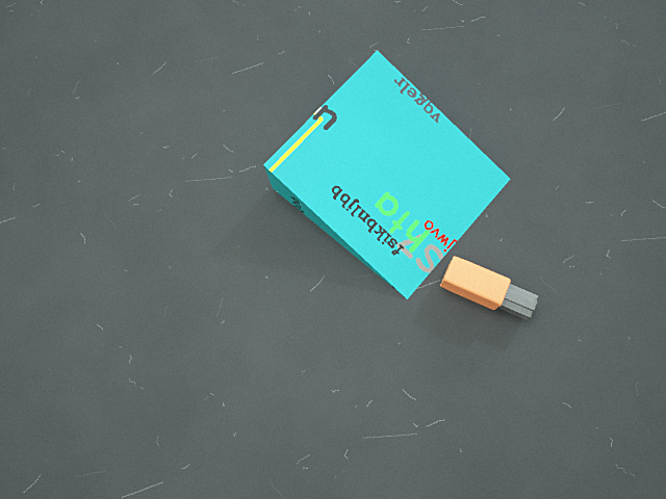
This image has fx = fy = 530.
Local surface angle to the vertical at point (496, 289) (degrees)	90°
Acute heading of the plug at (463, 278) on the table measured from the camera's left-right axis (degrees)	25°
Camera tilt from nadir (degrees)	18°
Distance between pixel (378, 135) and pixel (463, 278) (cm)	8 centimeters
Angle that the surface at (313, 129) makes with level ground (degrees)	17°
